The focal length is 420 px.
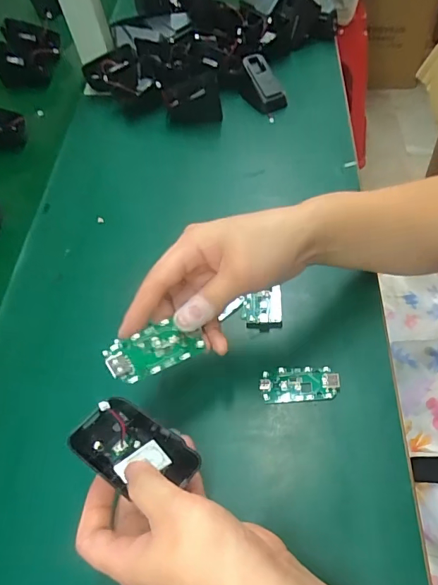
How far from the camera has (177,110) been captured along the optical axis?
0.60m

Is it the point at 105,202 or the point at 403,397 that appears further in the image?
the point at 105,202

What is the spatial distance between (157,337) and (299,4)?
0.60m

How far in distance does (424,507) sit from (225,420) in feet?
0.61

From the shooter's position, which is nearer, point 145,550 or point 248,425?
point 145,550

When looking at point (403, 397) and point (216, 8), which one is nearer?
point (403, 397)

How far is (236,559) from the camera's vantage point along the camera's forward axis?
0.17 m

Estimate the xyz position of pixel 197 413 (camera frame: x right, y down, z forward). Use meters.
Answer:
(-0.017, 0.102, 0.338)

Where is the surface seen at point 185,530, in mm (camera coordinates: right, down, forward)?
(-17, 115, 187)

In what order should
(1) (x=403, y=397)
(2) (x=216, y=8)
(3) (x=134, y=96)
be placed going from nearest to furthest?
(1) (x=403, y=397) < (3) (x=134, y=96) < (2) (x=216, y=8)

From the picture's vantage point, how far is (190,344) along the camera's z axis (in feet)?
1.00

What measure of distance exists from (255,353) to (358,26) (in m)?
1.60

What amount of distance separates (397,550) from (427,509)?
0.297 ft

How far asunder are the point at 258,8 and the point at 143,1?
165 mm

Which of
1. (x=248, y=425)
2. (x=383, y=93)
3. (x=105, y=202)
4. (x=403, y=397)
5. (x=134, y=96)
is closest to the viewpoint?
(x=248, y=425)

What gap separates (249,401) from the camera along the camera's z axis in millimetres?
335

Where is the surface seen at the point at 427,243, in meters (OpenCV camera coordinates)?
(0.177, -0.038, 0.346)

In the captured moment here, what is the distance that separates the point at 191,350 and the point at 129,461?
0.09 m

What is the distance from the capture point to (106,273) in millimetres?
466

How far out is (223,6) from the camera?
2.342 ft

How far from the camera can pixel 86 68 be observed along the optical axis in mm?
669

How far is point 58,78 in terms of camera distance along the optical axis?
0.71 meters

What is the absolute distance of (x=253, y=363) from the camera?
35.9 centimetres
